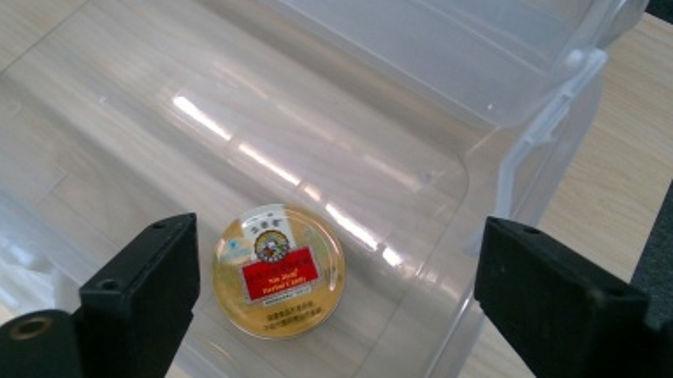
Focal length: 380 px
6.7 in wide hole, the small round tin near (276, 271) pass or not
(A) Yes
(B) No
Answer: A
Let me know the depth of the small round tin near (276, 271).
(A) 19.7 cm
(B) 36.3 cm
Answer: A
